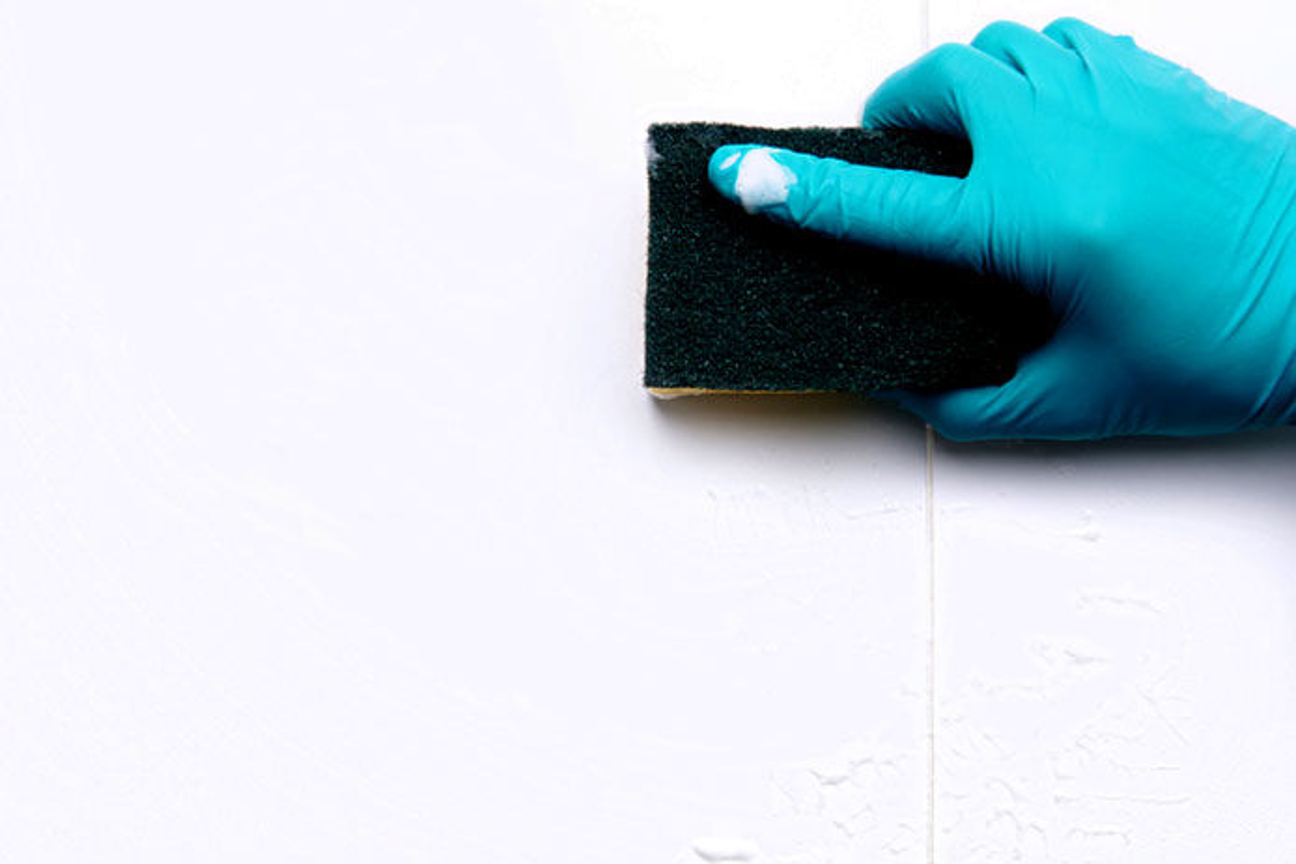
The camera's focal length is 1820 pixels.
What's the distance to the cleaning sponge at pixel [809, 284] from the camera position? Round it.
46 centimetres
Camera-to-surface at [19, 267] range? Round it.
48 centimetres
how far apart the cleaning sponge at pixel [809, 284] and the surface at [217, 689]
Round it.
19 centimetres
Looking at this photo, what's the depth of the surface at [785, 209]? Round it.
46 centimetres
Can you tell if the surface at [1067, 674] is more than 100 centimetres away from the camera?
no
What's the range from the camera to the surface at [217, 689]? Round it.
48 centimetres
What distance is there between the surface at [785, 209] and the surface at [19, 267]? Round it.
20 centimetres
